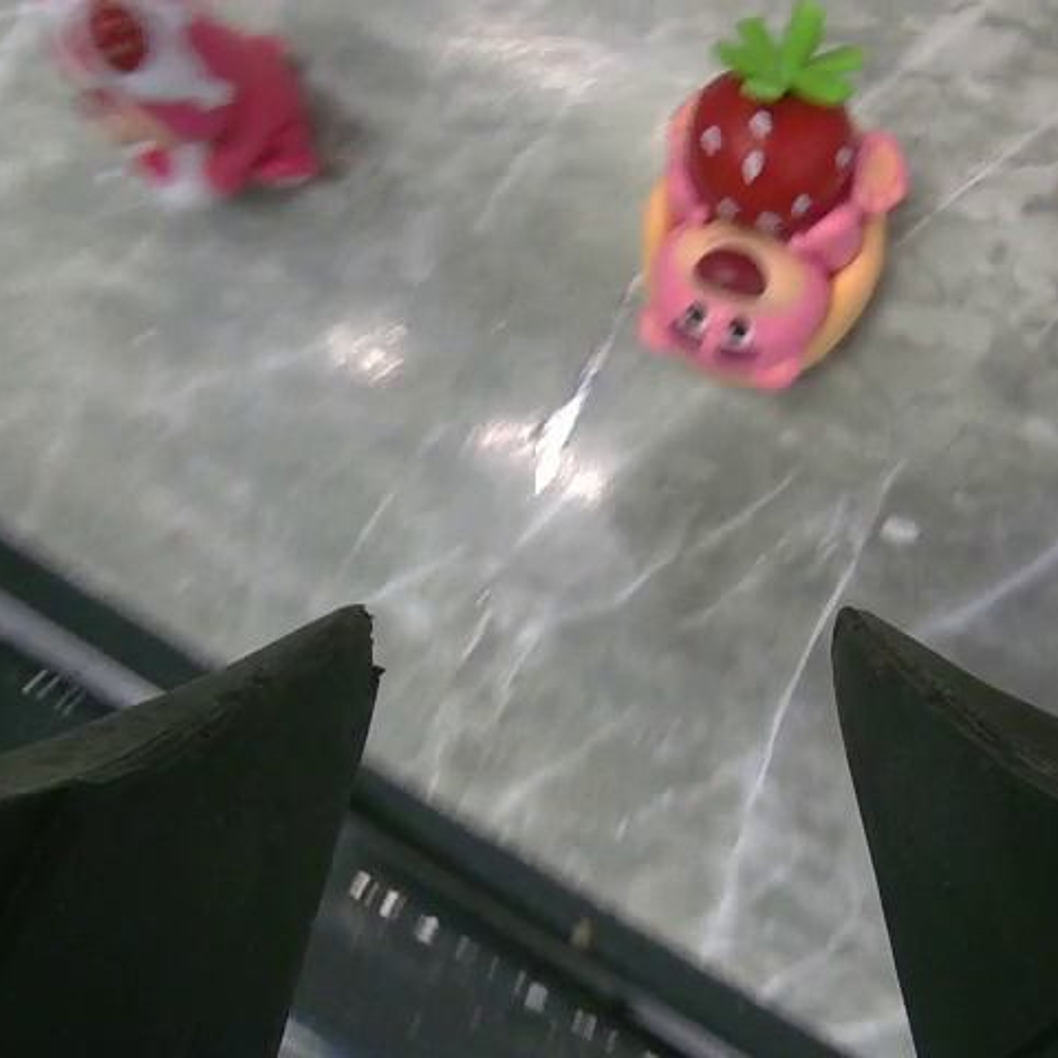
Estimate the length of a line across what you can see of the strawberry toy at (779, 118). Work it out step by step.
True size ~ 2.8 cm
Edge pixels: (693, 112), (853, 124)
Size in the image = sqrt((853 - 693)**2 + (124 - 112)**2) = 160 px
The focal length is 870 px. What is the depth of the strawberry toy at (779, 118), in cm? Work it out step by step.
Depth = focal length * true size / size in the image = 870 * 2.8 / 160 = 15.2 cm
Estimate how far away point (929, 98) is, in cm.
18.9
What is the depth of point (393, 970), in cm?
26.7
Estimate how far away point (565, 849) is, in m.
0.25
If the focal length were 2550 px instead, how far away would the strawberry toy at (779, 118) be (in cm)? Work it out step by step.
Depth = focal length * true size / size in the image = 2550 * 2.8 / 160 = 44.6 cm
